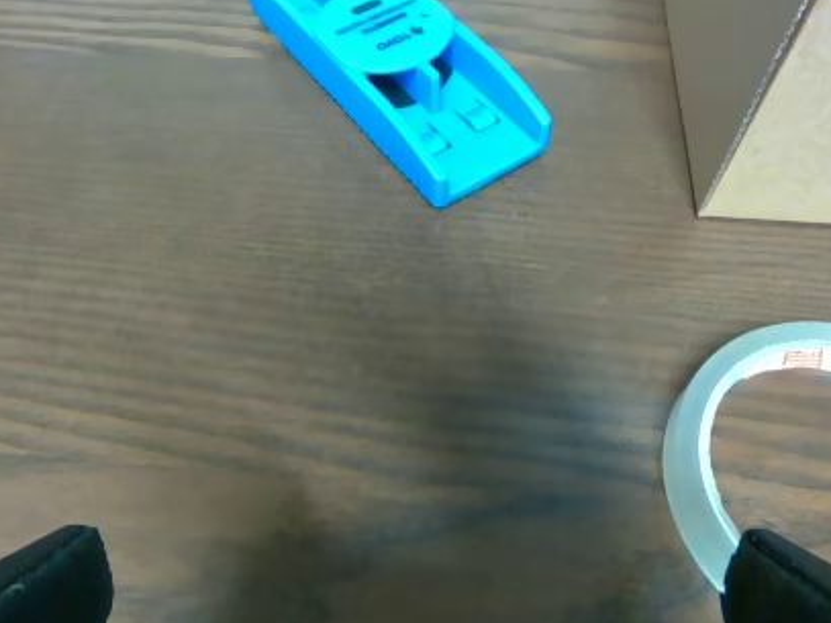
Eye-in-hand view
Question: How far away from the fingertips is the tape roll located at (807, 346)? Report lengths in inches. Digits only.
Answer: 6.2

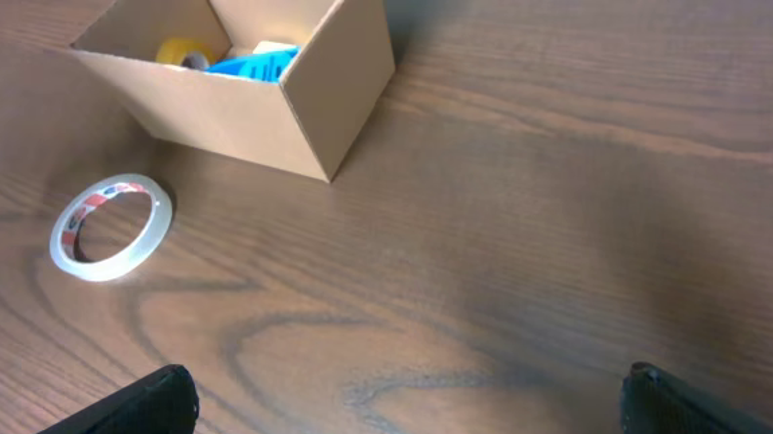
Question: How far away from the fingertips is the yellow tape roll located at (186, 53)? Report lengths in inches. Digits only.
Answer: 15.7

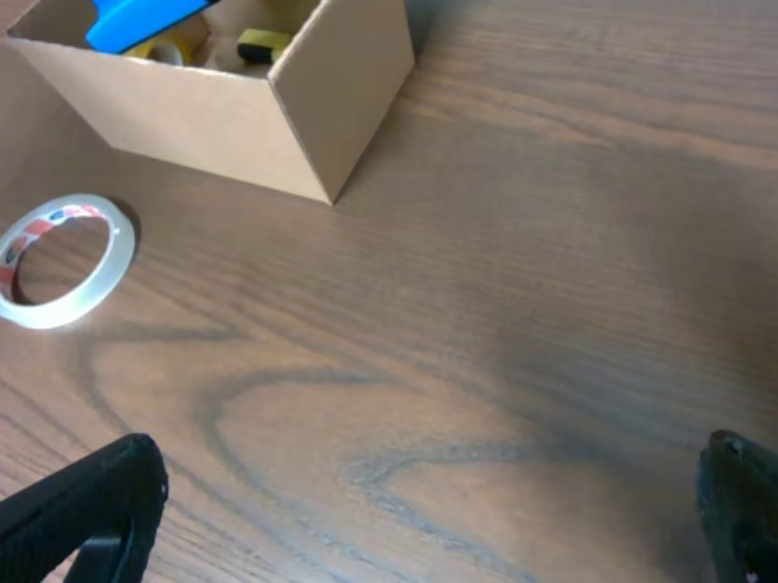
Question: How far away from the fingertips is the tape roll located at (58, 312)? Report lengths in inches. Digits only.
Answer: 12.6

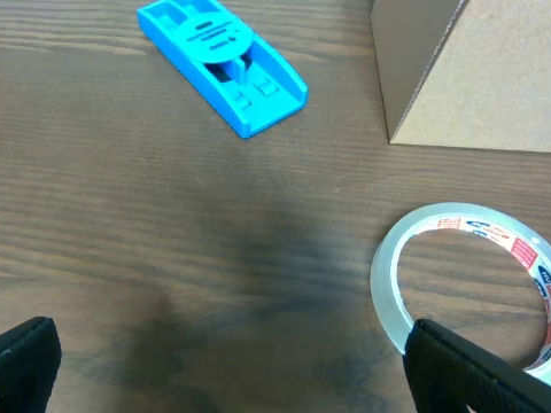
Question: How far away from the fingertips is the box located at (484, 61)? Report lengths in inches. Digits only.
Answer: 6.9

